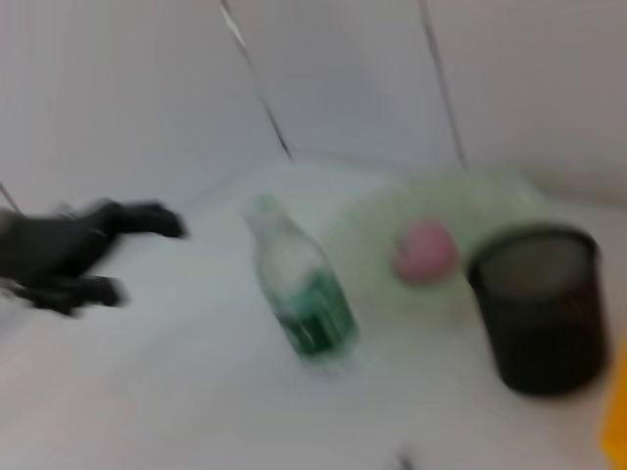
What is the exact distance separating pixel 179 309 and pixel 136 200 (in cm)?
34.9

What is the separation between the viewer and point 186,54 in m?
0.908

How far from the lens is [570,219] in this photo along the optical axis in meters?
0.533

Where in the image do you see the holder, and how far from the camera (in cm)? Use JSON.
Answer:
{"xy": [544, 305], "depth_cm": 37.8}

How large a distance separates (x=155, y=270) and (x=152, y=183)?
10.30 inches

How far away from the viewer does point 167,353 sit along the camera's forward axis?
1.914 feet

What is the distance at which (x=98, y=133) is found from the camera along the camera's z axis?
0.864 metres

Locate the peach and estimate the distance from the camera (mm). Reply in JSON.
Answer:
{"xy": [426, 250], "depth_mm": 543}

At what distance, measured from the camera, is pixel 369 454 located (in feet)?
1.336

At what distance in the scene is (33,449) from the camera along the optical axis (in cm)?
54.2

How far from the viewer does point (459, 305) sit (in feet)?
1.627

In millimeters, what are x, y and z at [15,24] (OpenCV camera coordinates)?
(-386, -268, 758)

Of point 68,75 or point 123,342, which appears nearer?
point 123,342

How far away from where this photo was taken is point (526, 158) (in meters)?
0.629

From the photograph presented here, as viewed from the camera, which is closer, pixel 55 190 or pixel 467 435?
pixel 467 435

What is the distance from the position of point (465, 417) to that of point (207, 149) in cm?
69.4

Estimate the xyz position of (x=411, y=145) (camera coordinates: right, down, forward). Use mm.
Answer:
(117, -116, 754)

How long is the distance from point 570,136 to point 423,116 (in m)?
0.182

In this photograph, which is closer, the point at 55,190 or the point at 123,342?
the point at 123,342
